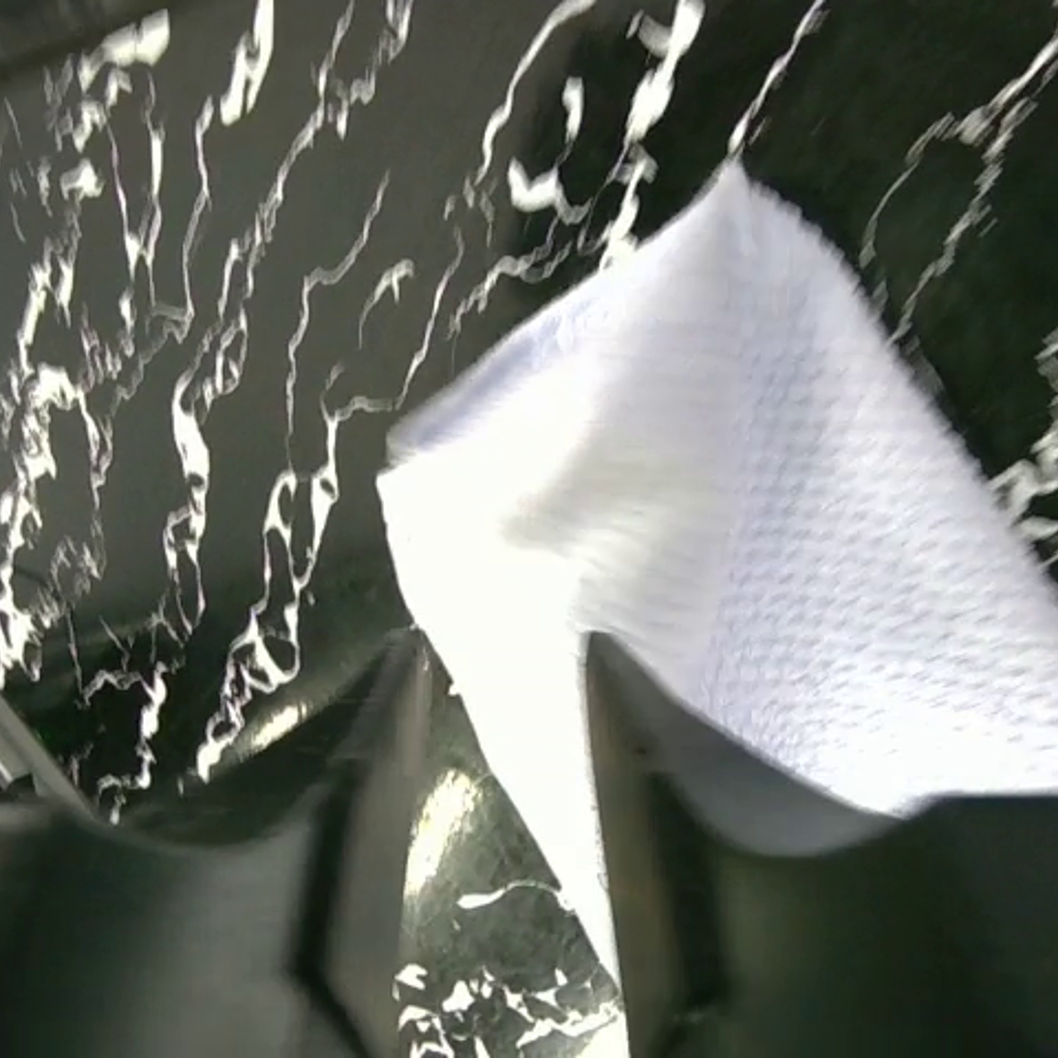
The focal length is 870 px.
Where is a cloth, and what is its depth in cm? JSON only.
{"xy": [697, 463], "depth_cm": 19.0}
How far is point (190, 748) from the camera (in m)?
0.322
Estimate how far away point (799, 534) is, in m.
0.184
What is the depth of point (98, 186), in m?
0.300
